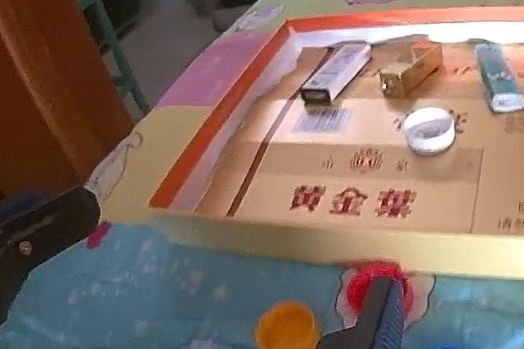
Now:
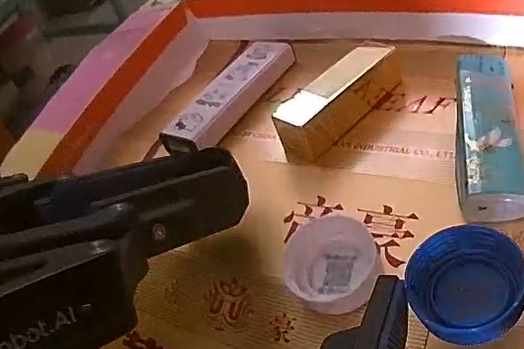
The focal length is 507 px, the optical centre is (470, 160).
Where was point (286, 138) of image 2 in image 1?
[388, 85]
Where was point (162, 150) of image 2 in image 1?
[300, 101]
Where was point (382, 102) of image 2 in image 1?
[432, 72]
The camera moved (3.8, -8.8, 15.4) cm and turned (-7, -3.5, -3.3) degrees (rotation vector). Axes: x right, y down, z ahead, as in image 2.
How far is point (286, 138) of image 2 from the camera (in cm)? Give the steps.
Match in image 1: (388, 85)
Lens distortion: too large to triangulate
Estimated depth ≈ 18.8 cm
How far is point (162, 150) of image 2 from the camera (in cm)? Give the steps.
Match in image 1: (300, 101)
Lens distortion: too large to triangulate
Estimated depth ≈ 20.2 cm
